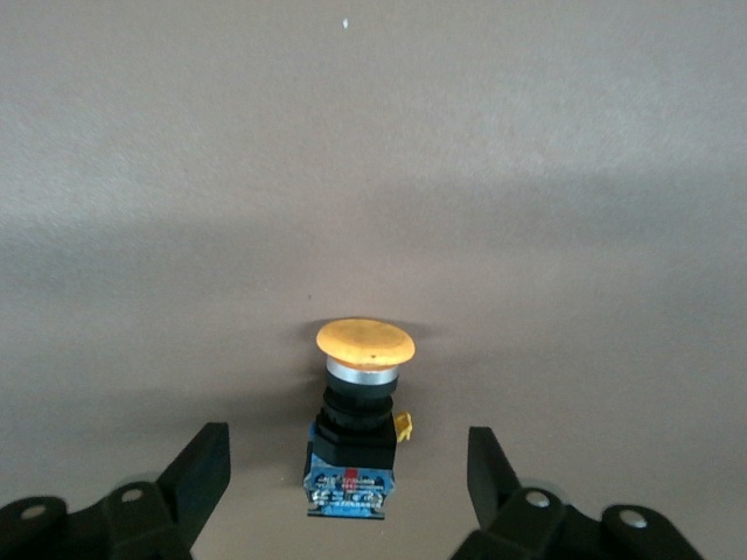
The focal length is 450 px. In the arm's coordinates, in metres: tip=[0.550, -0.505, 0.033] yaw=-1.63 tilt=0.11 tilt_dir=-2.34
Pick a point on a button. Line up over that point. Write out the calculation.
Button: at (354, 434)
Where the gripper would land: (348, 445)
Offset right in the picture ≈ 0.003 m
Offset up in the picture ≈ 0.003 m
Picture right, in the arm's axes = (cos(yaw), sin(yaw)) = (cos(-1.63), sin(-1.63)) = (-0.059, -0.998)
Picture up, in the arm's axes = (-sin(yaw), cos(yaw)) = (0.998, -0.059)
Move = offset right * picture right + offset up * picture up = 0.003 * (-0.059, -0.998) + 0.003 * (0.998, -0.059) = (0.003, -0.003) m
Target = tip + move = (0.550, -0.505) + (0.003, -0.003) = (0.553, -0.508) m
Distance to move = sqrt(0.003^2 + (-0.003)^2) = 0.004 m
Lined up to begin with (within 0.02 m)? 0.004 < 0.02, so yes
